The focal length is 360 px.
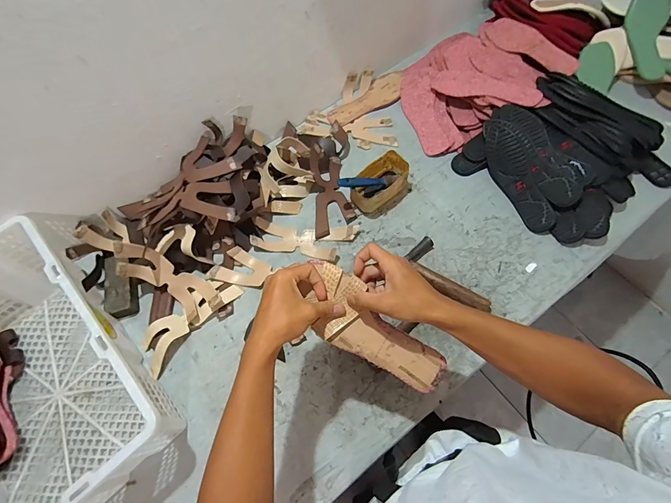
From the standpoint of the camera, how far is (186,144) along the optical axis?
748 mm

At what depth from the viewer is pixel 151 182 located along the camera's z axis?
75.7cm

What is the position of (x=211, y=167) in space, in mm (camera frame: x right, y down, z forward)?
(-243, -165, 715)

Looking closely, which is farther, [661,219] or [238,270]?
[661,219]

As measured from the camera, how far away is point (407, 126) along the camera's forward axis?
866mm

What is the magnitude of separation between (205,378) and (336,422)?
253 millimetres

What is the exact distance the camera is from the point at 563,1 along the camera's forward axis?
90.2 centimetres

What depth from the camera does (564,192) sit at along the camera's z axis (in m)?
0.681

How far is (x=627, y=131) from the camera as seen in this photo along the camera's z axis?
0.711 meters

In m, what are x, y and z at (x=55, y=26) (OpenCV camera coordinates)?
(-0.372, -0.300, 0.495)

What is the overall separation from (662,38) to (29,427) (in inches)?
60.08

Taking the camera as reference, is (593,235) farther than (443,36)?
No

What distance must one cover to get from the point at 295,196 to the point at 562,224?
54.8 cm

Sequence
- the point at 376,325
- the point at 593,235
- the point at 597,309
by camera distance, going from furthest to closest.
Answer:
the point at 597,309 → the point at 593,235 → the point at 376,325

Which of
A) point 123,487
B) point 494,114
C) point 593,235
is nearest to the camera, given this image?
point 123,487

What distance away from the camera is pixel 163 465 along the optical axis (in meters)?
0.598

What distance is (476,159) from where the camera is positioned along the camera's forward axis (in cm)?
77.3

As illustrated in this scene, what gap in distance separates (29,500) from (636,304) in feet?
5.866

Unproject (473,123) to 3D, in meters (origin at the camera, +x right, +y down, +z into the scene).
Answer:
(0.324, -0.300, 0.830)

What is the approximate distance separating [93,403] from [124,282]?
0.223 meters

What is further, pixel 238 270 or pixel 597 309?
pixel 597 309

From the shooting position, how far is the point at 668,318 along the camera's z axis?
1255 mm

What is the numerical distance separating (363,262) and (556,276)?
43.4 cm
